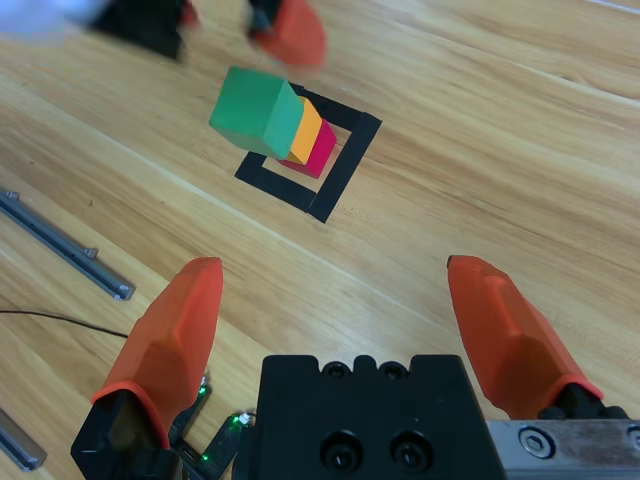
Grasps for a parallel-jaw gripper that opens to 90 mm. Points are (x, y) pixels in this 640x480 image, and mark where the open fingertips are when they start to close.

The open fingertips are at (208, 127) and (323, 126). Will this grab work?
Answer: Yes

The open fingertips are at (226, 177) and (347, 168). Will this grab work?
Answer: No

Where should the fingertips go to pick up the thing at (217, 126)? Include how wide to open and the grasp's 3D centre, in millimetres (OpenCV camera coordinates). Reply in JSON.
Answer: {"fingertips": [[257, 181], [287, 70]], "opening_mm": 80, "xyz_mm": [-32, -84, 266]}

